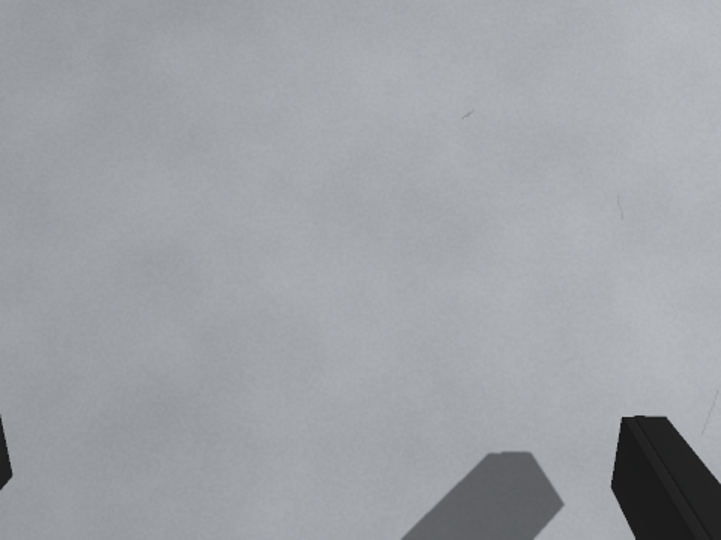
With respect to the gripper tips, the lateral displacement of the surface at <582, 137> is 56 millimetres to the right.
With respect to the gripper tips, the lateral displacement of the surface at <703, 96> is 83 millimetres to the right.
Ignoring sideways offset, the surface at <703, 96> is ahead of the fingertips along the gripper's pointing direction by 48 millimetres.
